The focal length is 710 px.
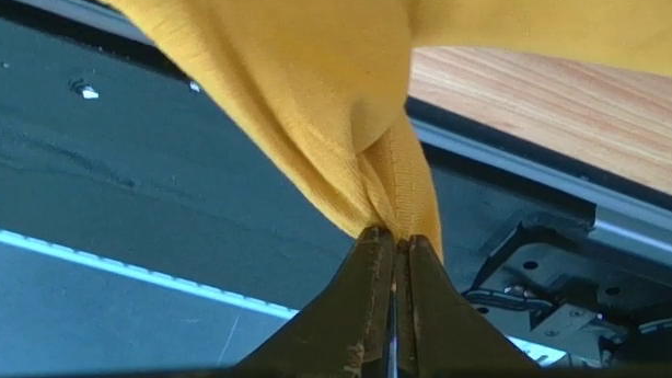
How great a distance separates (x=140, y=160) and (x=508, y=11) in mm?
148

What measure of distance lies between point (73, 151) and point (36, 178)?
0.03 metres

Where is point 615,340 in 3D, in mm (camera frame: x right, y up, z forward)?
(125, -67, 308)

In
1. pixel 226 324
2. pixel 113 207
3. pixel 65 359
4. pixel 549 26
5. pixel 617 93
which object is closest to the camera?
pixel 549 26

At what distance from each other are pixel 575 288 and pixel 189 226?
0.17 meters

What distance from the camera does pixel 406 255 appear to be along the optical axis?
12.2 centimetres

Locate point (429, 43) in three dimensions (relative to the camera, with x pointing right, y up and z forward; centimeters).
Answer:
(2.8, 4.4, 20.8)

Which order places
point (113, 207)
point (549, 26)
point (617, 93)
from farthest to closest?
1. point (113, 207)
2. point (617, 93)
3. point (549, 26)

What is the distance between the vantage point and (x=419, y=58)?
22.1 cm

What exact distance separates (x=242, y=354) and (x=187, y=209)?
0.12 m

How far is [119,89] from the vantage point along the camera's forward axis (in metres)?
0.24

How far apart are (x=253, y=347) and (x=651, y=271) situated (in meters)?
0.20

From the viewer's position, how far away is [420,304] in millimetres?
98

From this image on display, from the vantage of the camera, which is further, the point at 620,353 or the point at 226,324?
the point at 226,324

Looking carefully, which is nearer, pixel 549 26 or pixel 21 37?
pixel 549 26

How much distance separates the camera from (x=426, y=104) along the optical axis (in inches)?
9.39

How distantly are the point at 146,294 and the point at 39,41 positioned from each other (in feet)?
0.48

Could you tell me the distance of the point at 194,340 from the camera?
1.224 ft

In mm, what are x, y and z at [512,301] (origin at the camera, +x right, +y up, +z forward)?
(81, -51, 318)

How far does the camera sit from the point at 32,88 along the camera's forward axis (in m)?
0.25

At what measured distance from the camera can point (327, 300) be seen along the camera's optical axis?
0.10 meters

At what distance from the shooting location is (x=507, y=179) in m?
0.26
